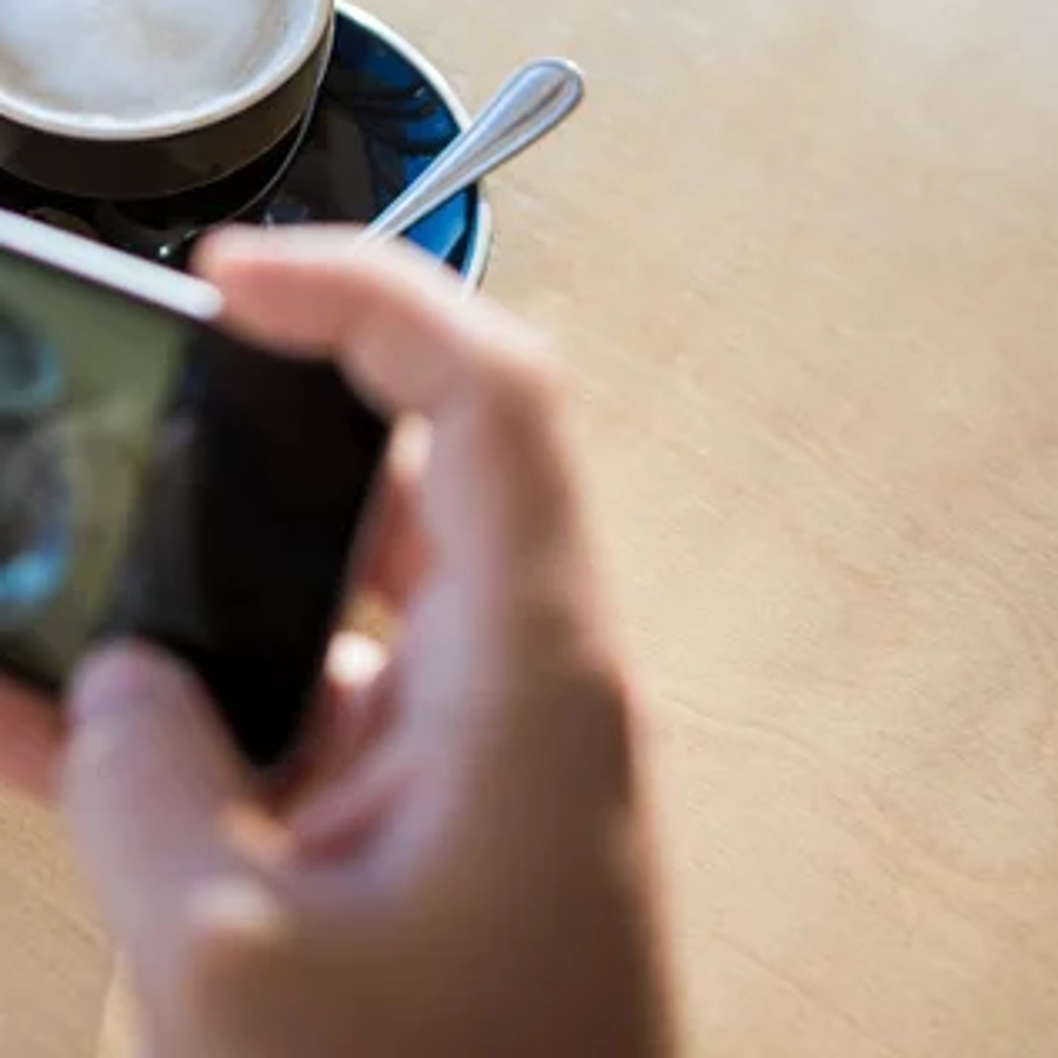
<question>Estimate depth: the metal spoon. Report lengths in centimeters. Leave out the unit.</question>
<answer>54.1</answer>
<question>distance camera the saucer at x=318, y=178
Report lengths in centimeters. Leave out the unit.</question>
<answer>57.1</answer>
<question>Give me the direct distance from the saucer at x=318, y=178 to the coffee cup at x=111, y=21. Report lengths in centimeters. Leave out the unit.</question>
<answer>5.6</answer>
